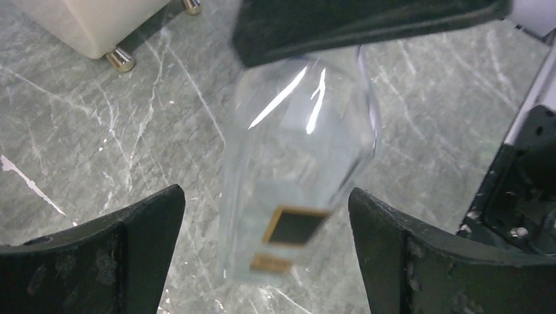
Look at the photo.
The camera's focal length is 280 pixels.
Estimate how far from the lens the surface at [447, 203] is. In cm, please. Roughly is fine. Spell it out. thirty-two centimetres
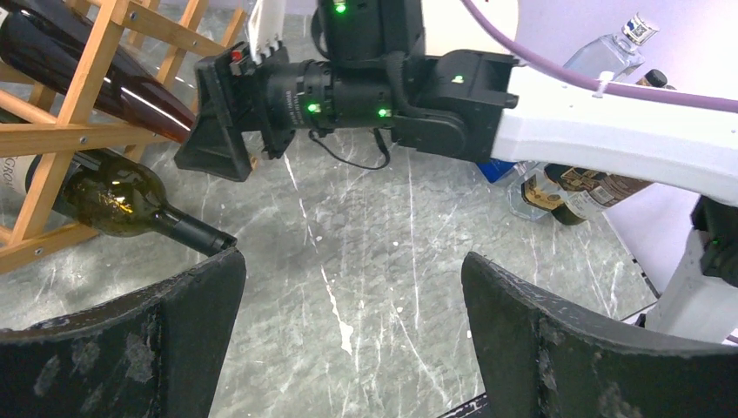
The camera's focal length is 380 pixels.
Estimate how far from the lens the surface at [345, 29] is. In cm, please. Roughly is fine. Spell it out. twenty-five centimetres
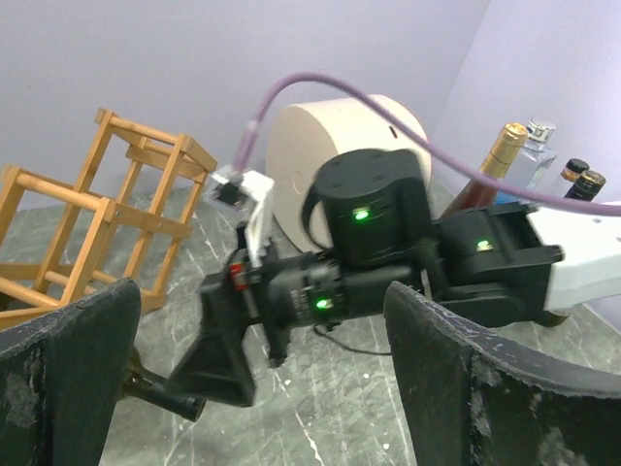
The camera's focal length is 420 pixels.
Estimate how far from the lens the surface at [222, 300] is. In cm, please. Roughly is fine. Spell it out. twenty-seven centimetres
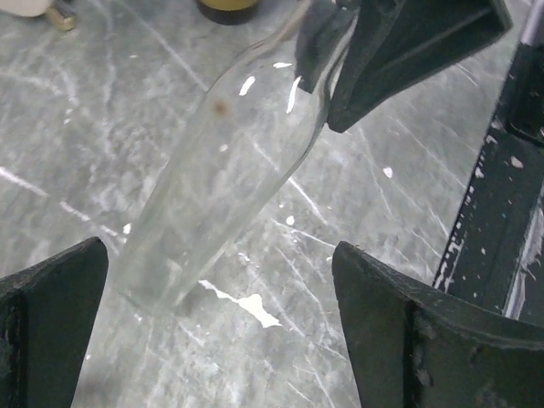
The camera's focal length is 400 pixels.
Estimate how far from the lens the surface at [459, 109] is. In cm, please. Roughly is fine. Spell it out. forty-one centimetres
